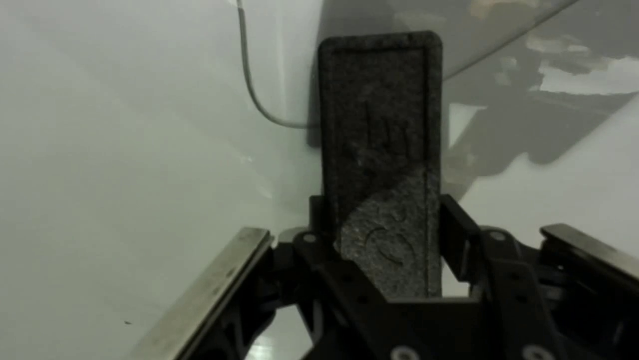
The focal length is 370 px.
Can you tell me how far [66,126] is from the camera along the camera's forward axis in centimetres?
19.3

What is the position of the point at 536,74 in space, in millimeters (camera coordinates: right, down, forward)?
(101, -49, 171)

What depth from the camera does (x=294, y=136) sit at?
0.187 metres

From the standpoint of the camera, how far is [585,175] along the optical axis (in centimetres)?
18.8

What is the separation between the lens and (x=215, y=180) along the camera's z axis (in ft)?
0.653

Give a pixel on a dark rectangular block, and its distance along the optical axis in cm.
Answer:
(381, 104), 15.0 cm

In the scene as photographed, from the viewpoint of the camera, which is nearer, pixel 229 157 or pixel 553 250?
pixel 553 250

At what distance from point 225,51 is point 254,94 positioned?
2.4cm

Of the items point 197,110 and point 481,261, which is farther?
point 197,110

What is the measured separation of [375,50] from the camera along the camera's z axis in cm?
14.6

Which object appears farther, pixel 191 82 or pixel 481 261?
pixel 191 82

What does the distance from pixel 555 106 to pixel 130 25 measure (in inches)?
8.08

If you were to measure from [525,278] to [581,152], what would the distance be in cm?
12.2

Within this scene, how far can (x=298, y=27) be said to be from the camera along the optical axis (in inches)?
6.59

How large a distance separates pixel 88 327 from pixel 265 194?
0.162 meters

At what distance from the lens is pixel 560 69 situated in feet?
0.557

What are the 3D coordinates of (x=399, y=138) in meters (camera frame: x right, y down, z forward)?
(0.033, -0.017, 0.152)

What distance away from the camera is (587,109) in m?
0.176
